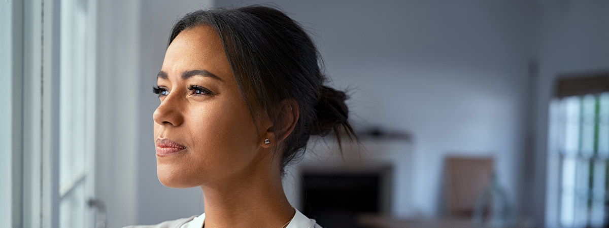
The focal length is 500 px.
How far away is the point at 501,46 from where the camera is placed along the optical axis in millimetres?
5848

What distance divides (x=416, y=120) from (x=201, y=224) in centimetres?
483

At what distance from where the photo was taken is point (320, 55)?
1108 millimetres

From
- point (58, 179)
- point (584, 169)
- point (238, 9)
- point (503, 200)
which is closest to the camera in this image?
point (238, 9)

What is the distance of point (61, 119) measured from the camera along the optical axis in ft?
4.63

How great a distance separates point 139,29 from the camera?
1.80 m

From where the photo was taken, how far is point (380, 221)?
3.97m

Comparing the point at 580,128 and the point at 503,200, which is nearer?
the point at 503,200

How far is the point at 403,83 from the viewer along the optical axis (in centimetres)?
561

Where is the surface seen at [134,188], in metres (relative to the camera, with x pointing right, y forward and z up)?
(-0.63, 1.86, -0.28)

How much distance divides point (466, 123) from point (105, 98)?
474cm

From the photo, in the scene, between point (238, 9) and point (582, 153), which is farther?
point (582, 153)

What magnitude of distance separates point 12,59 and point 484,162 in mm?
5436

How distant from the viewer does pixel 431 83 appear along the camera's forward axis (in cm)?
569

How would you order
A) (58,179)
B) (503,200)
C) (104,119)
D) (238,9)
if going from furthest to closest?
(503,200)
(104,119)
(58,179)
(238,9)

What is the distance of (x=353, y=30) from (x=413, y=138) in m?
1.38

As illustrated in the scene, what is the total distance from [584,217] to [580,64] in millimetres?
1578

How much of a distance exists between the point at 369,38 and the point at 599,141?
99.2 inches

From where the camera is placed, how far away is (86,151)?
174 centimetres

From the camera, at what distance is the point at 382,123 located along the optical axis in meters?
5.55

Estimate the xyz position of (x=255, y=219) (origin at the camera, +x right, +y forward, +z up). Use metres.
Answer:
(-0.10, 0.98, -0.21)

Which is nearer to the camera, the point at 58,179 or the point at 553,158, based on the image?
the point at 58,179

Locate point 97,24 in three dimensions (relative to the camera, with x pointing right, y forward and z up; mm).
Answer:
(-736, 1773, 320)
